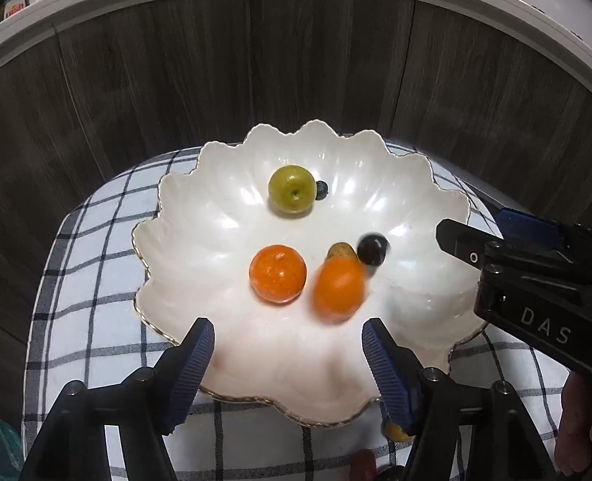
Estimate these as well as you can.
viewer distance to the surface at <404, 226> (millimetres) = 260
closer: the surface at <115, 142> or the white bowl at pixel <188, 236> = white bowl at pixel <188, 236>
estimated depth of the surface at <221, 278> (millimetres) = 221
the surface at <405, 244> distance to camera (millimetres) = 250
